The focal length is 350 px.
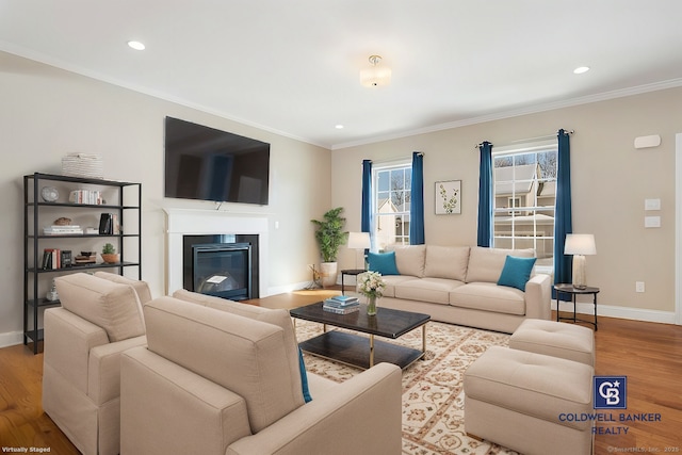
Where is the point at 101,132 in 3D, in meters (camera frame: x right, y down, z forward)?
(-2.75, -1.09, 3.99)

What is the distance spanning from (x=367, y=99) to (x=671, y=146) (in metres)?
3.70

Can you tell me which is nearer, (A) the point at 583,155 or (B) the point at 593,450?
(B) the point at 593,450

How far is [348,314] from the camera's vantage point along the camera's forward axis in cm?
318

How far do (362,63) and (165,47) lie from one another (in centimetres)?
195

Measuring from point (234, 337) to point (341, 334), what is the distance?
2.60 meters

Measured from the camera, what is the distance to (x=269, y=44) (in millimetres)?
3287

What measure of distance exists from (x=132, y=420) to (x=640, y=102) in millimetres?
5865

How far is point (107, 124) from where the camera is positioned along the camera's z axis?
159 inches

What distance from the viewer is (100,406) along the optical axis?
5.31 feet

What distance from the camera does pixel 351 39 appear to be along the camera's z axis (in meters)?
3.21

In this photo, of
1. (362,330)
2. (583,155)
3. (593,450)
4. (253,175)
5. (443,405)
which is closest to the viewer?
(593,450)

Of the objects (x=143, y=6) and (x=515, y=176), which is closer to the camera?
(x=143, y=6)

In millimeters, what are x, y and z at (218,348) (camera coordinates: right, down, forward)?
(-407, 405, 1157)

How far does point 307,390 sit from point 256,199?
4.74 m

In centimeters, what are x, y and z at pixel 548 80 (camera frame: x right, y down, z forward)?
(245, -174, 409)

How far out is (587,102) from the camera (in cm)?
460

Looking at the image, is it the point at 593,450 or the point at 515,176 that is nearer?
the point at 593,450

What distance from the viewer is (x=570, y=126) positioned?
4.71m

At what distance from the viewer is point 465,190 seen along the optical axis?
18.3ft

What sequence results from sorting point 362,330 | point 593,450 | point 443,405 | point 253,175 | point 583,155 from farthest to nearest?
1. point 253,175
2. point 583,155
3. point 362,330
4. point 443,405
5. point 593,450

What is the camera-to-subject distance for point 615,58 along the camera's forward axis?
3.55 m

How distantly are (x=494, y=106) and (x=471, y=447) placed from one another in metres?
4.48
